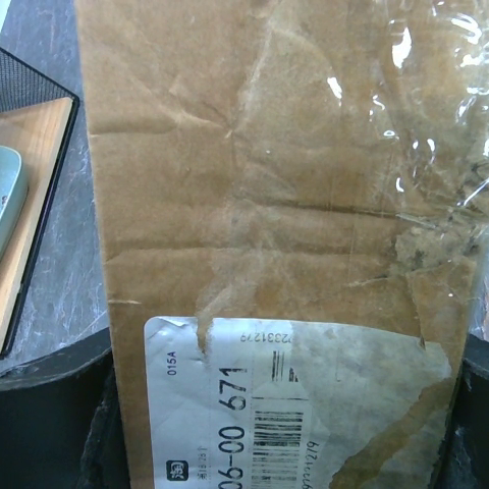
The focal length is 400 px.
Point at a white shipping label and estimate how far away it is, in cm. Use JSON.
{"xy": [284, 397], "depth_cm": 7.9}
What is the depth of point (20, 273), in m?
0.409
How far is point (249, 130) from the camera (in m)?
0.062
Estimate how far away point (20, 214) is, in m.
0.426
